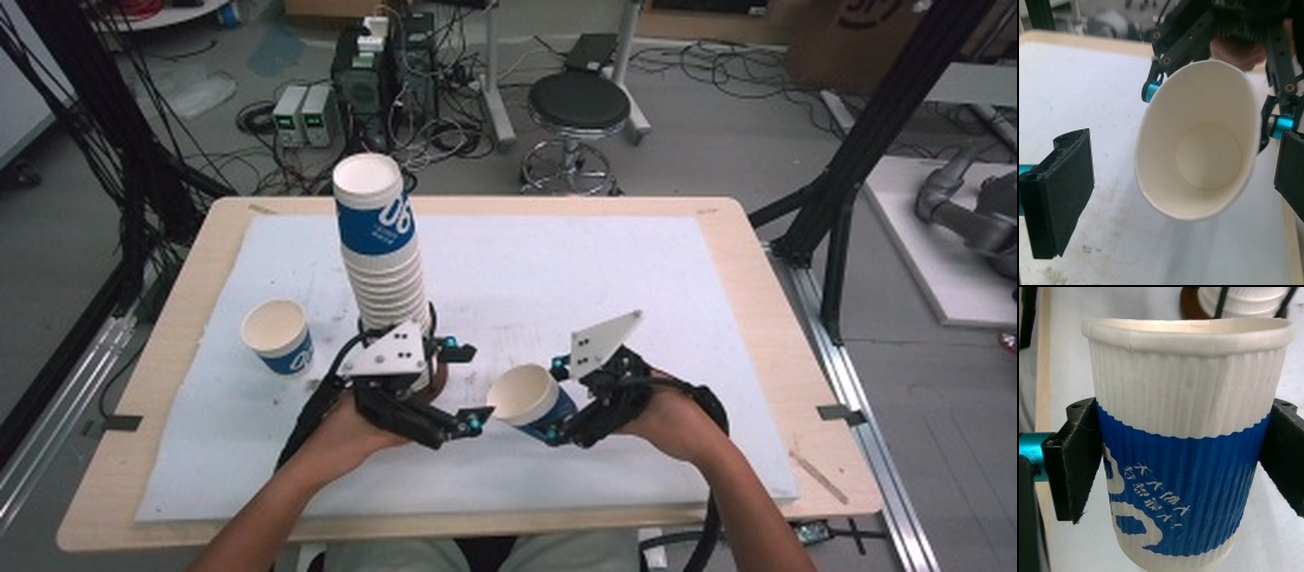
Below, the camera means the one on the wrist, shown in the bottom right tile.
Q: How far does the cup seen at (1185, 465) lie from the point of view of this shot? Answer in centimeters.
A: Its depth is about 7.7 cm.
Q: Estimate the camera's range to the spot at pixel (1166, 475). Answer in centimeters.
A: 8.0 cm, roughly.
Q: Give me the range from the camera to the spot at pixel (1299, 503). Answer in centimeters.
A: The spot at pixel (1299, 503) sits about 8.2 cm away.
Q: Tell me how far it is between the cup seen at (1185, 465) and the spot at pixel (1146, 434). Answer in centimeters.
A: About 1.5 cm, straight-line.
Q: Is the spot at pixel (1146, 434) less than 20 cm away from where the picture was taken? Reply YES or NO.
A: YES
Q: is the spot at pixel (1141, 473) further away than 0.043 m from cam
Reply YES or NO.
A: YES
